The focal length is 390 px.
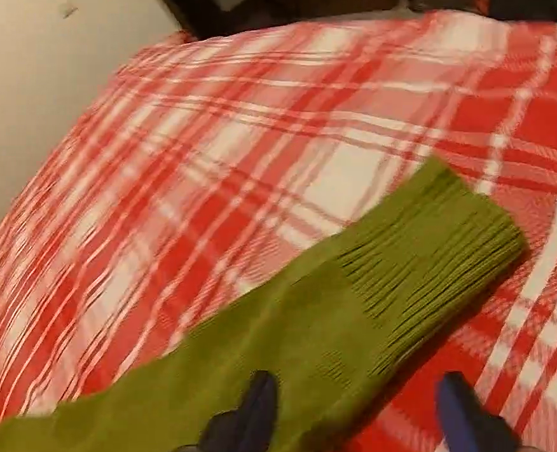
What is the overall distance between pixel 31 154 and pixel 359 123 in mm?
2045

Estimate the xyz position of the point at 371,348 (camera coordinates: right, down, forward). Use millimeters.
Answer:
(33, 44, 133)

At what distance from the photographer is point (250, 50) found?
505mm

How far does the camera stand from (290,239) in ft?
0.691

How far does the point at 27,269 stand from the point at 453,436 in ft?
1.964

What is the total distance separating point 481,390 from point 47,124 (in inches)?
86.14

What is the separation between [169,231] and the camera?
305mm

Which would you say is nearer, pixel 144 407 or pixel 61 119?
pixel 144 407

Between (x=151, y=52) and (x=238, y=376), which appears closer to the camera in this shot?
(x=238, y=376)

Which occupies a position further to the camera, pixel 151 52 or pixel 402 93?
pixel 151 52

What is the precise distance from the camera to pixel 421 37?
0.909 feet

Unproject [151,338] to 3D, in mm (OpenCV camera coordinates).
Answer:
(-85, 70, 239)

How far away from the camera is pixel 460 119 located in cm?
18.2

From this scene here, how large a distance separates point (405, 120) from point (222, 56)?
1.416 ft

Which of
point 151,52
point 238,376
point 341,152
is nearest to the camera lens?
point 238,376

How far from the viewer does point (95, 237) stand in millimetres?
398

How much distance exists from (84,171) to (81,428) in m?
0.474

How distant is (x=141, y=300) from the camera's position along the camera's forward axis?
0.898 ft

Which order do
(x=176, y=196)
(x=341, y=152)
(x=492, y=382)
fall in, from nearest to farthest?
(x=492, y=382) < (x=341, y=152) < (x=176, y=196)

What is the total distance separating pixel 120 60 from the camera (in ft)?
6.246

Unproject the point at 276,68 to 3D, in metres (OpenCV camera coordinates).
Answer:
(-0.007, -0.171, 0.400)

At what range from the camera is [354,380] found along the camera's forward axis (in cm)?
13.0

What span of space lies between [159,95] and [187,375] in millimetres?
528
